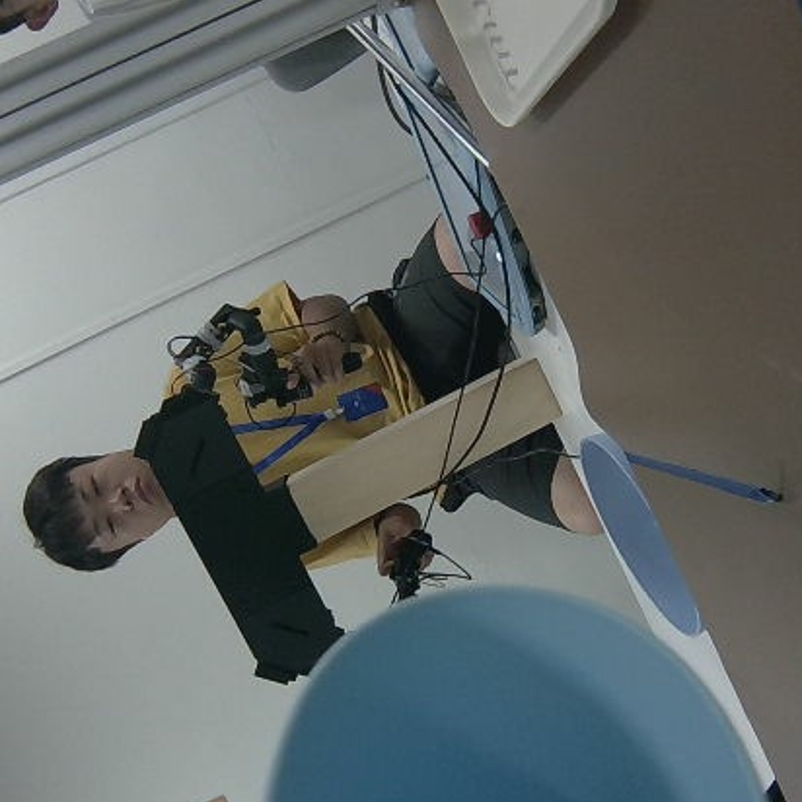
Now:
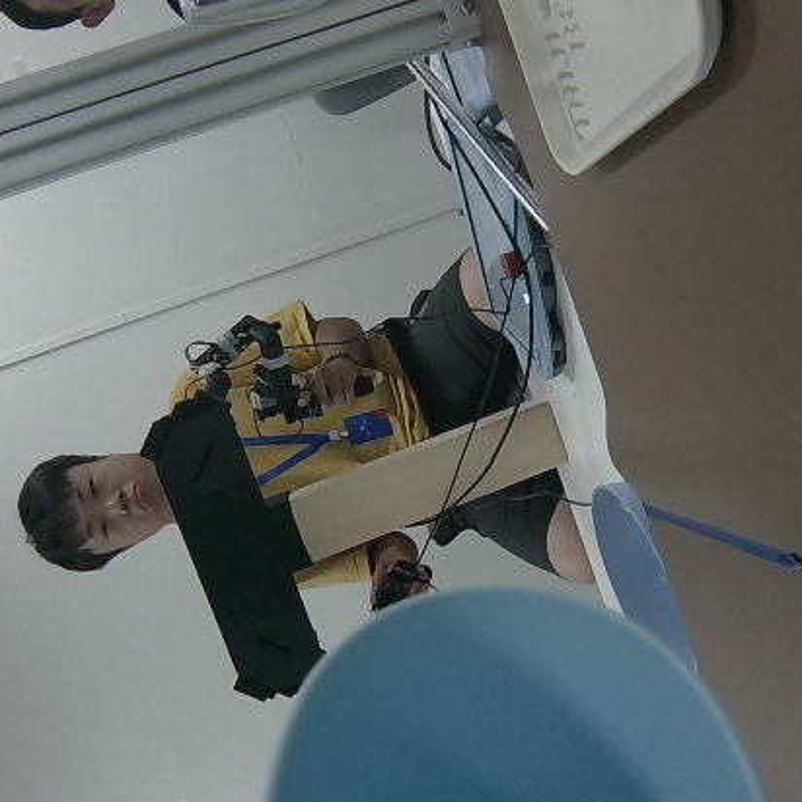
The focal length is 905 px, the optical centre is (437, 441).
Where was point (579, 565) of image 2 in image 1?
[586, 517]
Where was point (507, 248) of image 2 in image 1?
[473, 208]
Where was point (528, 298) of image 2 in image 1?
[500, 257]
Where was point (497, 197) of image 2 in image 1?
[458, 159]
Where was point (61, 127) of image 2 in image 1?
out of view
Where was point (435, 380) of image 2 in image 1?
[422, 348]
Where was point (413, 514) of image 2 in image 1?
[414, 485]
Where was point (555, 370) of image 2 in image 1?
[537, 326]
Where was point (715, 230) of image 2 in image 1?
[648, 168]
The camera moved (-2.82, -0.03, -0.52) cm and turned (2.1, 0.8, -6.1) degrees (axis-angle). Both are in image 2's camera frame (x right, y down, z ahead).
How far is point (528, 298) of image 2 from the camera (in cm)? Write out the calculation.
In image 1: (500, 257)
Lens distortion: small
Corrected for the turn = (500, 257) rotated by (-2.1, -0.8, 6.1) degrees = (504, 298)
Shift in x = 504 - 528 = -24 px
Pixels from centre = 504 - 437 = 67 px
Depth = (focal length * move right - pixels from centre * move ahead) / shift = (905 * (-2.82) - 67 * (-0.52)) / (-24) = (-2552.1 - (-34.84)) / (-24) = -2517.26 / (-24) = 104.9 cm
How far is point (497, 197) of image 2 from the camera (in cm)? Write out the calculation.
In image 1: (458, 159)
Lens distortion: small
Corrected for the turn = (458, 159) rotated by (-2.1, -0.8, 6.1) degrees = (473, 198)
Shift in x = 473 - 497 = -24 px
Pixels from centre = 473 - 437 = 36 px
Depth = (focal length * move right - pixels from centre * move ahead) / shift = (905 * (-2.82) - 36 * (-0.52)) / (-24) = (-2552.1 - (-18.72)) / (-24) = -2533.38 / (-24) = 105.6 cm
